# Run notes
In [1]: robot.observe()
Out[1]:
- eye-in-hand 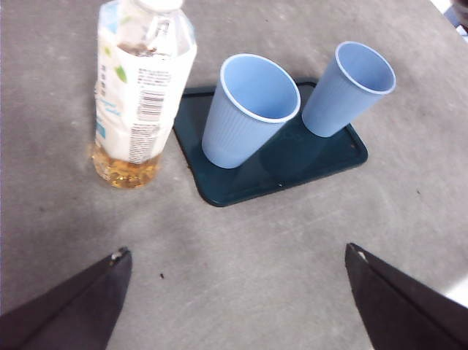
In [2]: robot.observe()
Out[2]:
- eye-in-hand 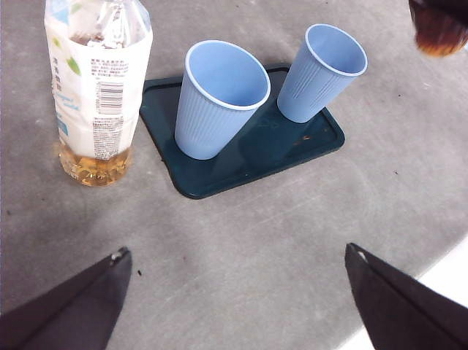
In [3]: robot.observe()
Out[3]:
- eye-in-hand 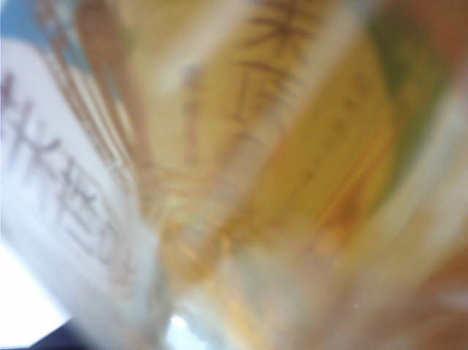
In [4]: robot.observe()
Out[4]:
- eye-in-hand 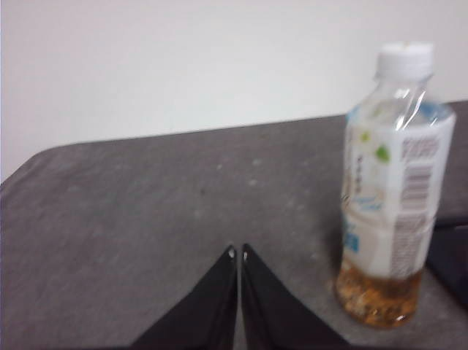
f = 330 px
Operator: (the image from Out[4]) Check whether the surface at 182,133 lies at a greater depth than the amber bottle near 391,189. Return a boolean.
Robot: true
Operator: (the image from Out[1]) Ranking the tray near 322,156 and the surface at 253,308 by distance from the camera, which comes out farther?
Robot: tray near 322,156
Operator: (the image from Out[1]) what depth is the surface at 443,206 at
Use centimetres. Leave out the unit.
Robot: 49.5
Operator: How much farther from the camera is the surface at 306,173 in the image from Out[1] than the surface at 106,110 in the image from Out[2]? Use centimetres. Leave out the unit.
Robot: 19.4
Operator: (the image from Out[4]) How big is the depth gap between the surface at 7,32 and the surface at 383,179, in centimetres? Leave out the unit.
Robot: 38.9
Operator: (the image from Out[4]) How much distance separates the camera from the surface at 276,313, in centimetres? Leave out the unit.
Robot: 7.7
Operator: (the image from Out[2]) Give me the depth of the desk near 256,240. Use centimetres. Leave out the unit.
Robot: 35.7
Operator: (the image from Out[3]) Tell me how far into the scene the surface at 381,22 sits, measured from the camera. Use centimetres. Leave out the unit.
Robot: 13.9
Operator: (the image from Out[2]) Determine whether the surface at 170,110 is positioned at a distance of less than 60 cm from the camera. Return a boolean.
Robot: true
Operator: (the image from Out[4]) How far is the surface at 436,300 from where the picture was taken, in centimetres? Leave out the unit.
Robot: 28.4
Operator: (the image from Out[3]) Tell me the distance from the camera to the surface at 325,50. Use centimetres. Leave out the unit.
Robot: 16.3
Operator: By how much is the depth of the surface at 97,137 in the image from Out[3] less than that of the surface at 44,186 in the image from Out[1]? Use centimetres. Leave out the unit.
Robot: 14.7
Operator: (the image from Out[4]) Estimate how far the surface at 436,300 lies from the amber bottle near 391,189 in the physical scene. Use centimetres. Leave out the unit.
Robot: 14.2
